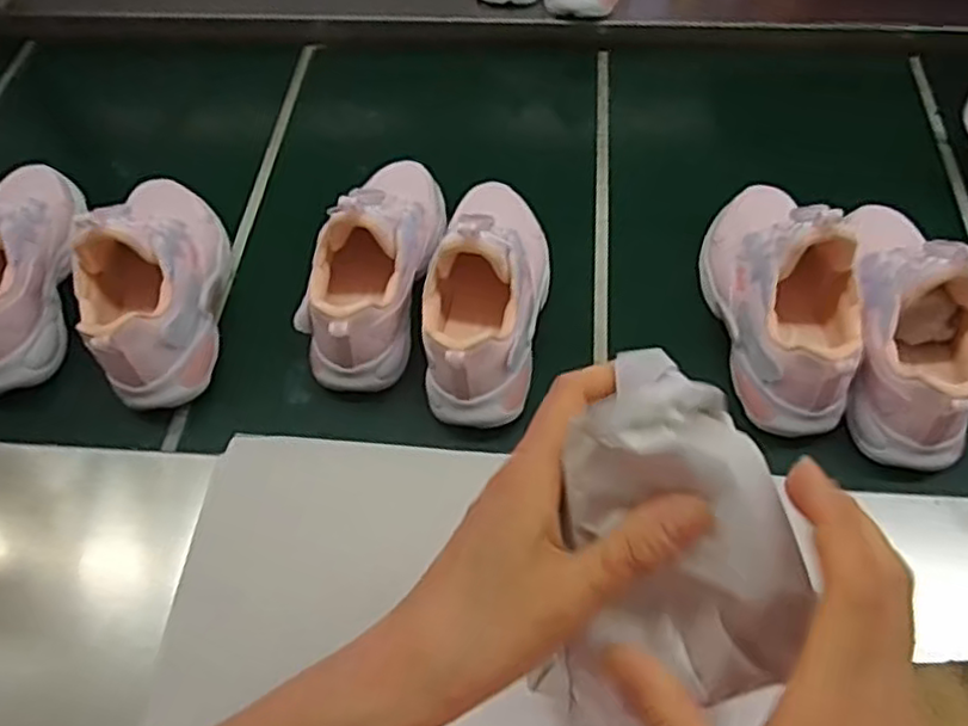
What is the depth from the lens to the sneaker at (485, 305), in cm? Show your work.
Edges: (506, 184), (457, 426)
Actual span across the view ≈ 18.3 cm
Span in the image = sqrt((506 - 457)^2 + (426 - 184)^2) = 247 px
Focal length ≈ 760 px
Distance from the camera = focal length * actual span / span in the image = 760 * 18.3 / 247 = 56.3 cm
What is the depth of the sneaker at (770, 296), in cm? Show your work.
Edges: (769, 185), (788, 437)
Actual span across the view ≈ 18.2 cm
Span in the image = sqrt((788 - 769)^2 + (437 - 185)^2) = 253 px
Distance from the camera = focal length * actual span / span in the image = 760 * 18.2 / 253 = 54.7 cm
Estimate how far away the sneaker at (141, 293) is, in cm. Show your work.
Edges: (153, 179), (153, 410)
Actual span across the view ≈ 18.0 cm
Span in the image = 410 - 179 = 231 px
Distance from the camera = focal length * actual span / span in the image = 760 * 18.0 / 231 = 59.2 cm
